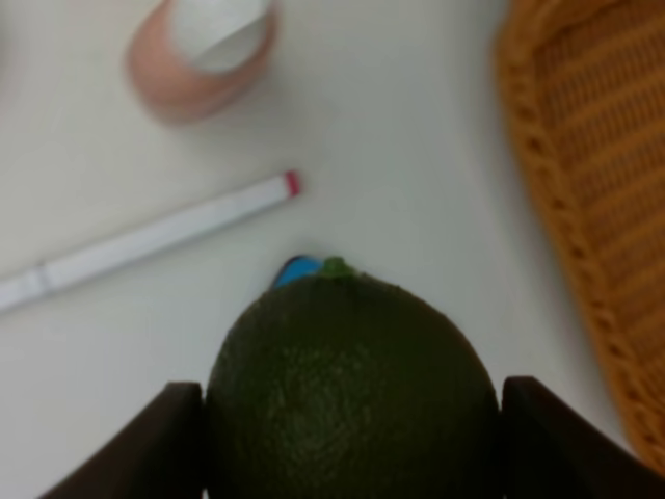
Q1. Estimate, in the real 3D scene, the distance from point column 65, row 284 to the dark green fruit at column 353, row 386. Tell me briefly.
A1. 23.2 cm

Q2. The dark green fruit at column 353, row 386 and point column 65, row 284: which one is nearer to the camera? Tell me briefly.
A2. The dark green fruit at column 353, row 386 is closest.

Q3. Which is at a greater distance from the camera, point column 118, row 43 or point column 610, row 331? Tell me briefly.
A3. Point column 610, row 331 is the more distant one.

